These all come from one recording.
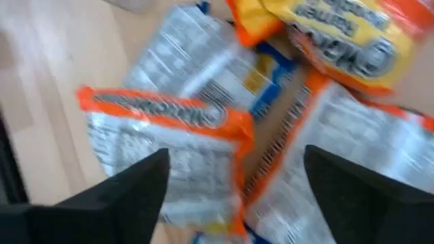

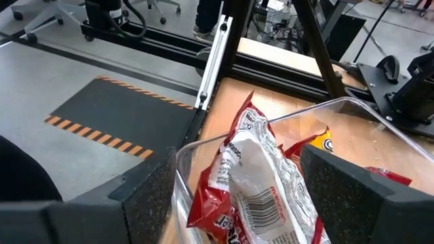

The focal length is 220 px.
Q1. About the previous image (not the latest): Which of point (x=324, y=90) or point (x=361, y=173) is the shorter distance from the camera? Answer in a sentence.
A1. From the camera's viewpoint, the closer of point (x=324, y=90) and point (x=361, y=173) is point (x=361, y=173).

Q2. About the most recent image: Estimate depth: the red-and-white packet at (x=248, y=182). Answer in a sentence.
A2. Along the camera's viewing axis, the red-and-white packet at (x=248, y=182) is 13.6 cm out.

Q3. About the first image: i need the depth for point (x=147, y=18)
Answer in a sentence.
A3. From where the picture was taken, point (x=147, y=18) is about 20.1 cm away.

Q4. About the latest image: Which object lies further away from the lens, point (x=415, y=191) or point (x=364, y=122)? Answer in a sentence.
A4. Of point (x=415, y=191) and point (x=364, y=122), the one farther from the camera is point (x=364, y=122).

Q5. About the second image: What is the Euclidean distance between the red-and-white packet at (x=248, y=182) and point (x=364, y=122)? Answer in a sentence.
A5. The straight-line distance between the red-and-white packet at (x=248, y=182) and point (x=364, y=122) is 35.8 cm.

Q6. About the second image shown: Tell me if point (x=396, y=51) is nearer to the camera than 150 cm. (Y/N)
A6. N.

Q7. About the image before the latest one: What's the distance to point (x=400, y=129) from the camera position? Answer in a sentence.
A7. The estimated depth of point (x=400, y=129) from the camera is 12.9 cm.

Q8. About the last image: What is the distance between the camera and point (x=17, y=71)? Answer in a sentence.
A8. Point (x=17, y=71) sits 139.8 cm from the camera.

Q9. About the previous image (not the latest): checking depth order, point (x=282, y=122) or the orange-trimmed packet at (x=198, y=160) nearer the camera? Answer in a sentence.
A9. Of the orange-trimmed packet at (x=198, y=160) and point (x=282, y=122), the one nearer the lens is the orange-trimmed packet at (x=198, y=160).

